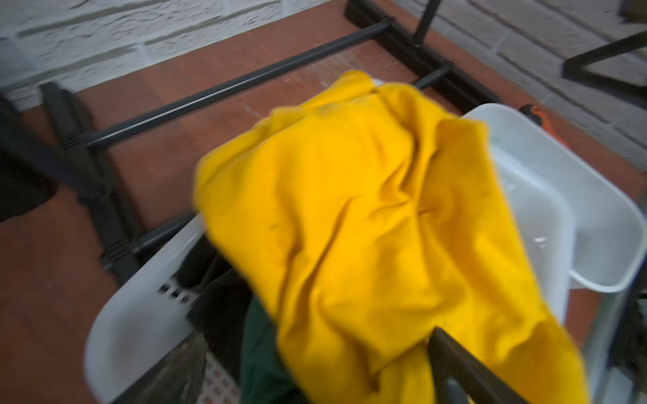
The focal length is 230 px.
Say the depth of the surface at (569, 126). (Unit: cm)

44 centimeters.

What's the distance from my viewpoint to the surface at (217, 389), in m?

0.19 meters.

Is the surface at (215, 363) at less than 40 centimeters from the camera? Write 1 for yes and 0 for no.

1

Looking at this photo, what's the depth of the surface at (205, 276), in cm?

17 centimeters.

